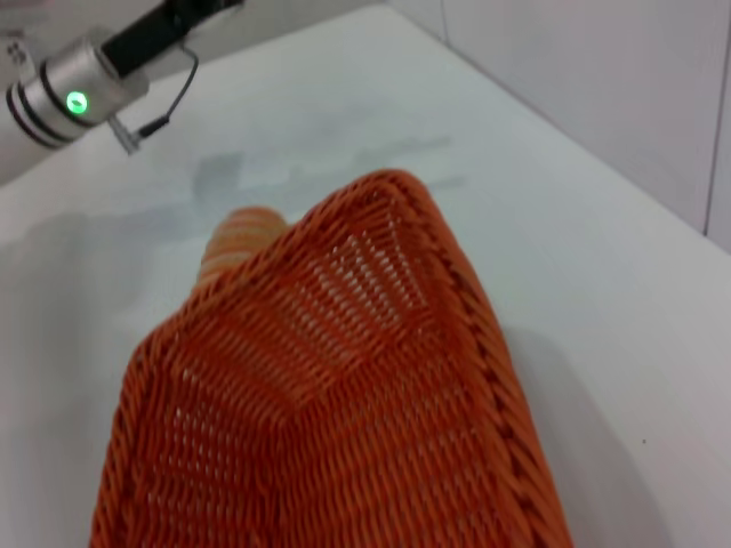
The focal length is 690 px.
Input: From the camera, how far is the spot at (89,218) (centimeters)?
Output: about 68.3 centimeters
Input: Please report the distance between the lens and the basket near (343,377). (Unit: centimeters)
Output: about 45.8 centimeters
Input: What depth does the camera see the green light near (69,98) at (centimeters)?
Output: about 51.0 centimeters
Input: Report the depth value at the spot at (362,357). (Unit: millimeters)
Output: about 462 millimeters
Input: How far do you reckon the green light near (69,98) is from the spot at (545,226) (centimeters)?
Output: about 36.7 centimeters
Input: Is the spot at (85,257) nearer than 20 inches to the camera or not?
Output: no
